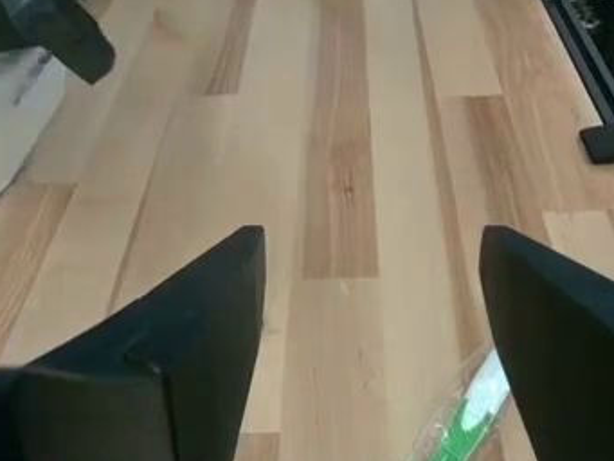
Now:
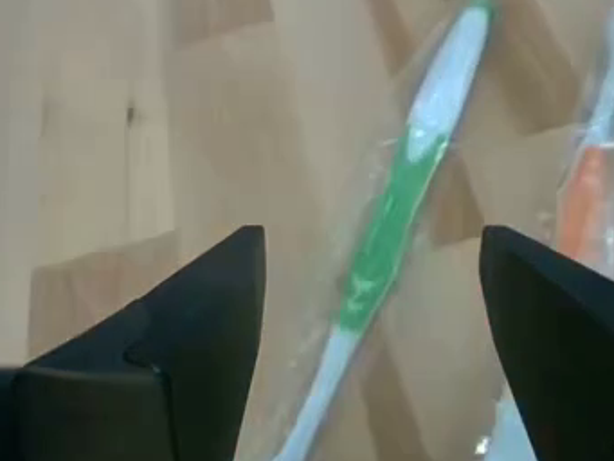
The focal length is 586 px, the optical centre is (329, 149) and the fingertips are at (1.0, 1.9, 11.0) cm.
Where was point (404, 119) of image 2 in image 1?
[463, 393]
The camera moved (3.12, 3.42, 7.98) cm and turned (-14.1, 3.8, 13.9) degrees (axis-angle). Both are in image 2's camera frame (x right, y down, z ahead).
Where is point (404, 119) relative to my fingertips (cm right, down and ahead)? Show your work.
Match in image 1: (463, 393)
Lens distortion: small
Without the rotation = (463, 393) rotated by (14.1, -3.8, -13.9) degrees = (450, 205)
Disparity in y = 205 - 119 = 86 px
Pixels from centre = 205 - 149 = 56 px
Depth = (focal length * move down - pixels from centre * move ahead) / disparity = (586 * 3.42 - 56 * 7.98) / 86 = (2004.12 - 446.88) / 86 = 1557.24 / 86 = 18.1 cm
Right of the camera = (x - centre x) * depth / focal length = (404 - 329) * 18.1 / 586 = 2.3 cm
Down from the camera = (y - centre y) * depth / focal length = (119 - 149) * 18.1 / 586 = -0.9 cm
From the fingertips = (right, down, depth) - fingertips = (2.3, -0.9, 18.1) - (1.0, 1.9, 11.0) = (1.3, -2.8, 7.1) cm
Would closing now pinch that exact spot? no
